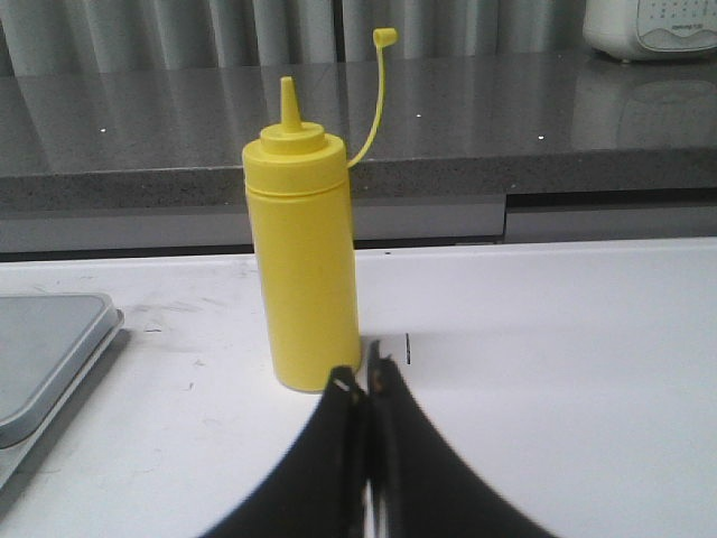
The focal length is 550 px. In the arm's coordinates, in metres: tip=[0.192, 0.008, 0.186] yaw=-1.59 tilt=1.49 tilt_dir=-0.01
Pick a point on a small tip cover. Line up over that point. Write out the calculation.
Small tip cover: at (384, 37)
Where the gripper would land: below the picture
Gap right in the picture ≈ 0.019 m
Gap up in the picture ≈ 0.253 m
Picture right, in the arm's axes = (cos(yaw), sin(yaw)) = (cos(-1.59), sin(-1.59)) = (-0.019, -1.000)
Picture up, in the arm's axes = (-sin(yaw), cos(yaw)) = (1.000, -0.019)
Move = gap right * picture right + gap up * picture up = 0.019 * (-0.019, -1.000) + 0.253 * (1.000, -0.019) = (0.253, -0.024) m
Target = tip + move = (0.192, 0.008) + (0.253, -0.024) = (0.445, -0.016) m
Length of the move = sqrt(0.253^2 + (-0.024)^2) = 0.254 m
Lined up before the move (within 0.02 m)? 0.254 >= 0.02, so no
